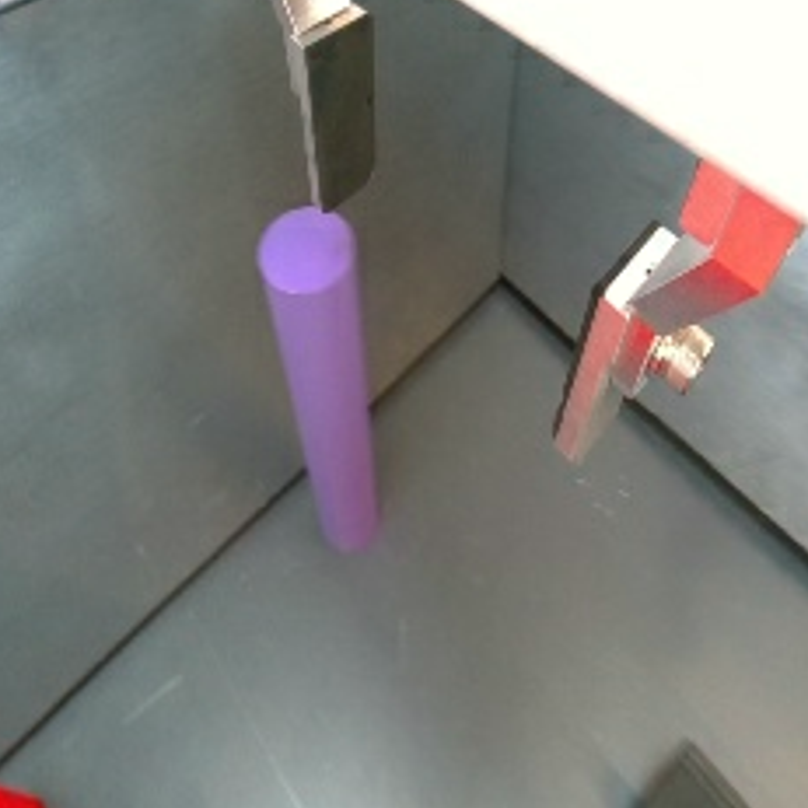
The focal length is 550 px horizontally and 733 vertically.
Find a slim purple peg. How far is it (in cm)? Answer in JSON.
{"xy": [306, 260], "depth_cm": 18.6}
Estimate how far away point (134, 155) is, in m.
0.263
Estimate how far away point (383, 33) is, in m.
0.322
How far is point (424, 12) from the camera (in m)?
0.336
